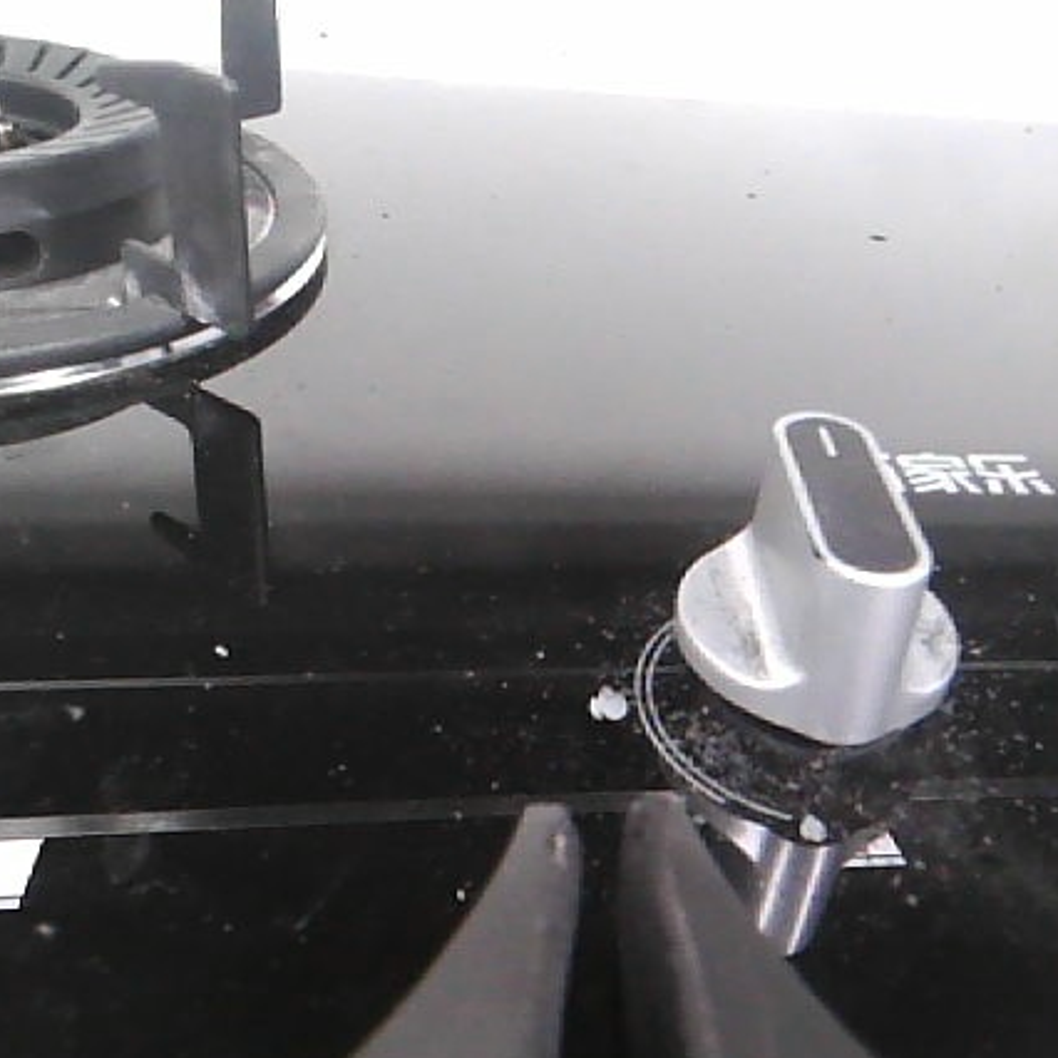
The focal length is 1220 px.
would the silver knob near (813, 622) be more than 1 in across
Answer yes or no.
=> yes
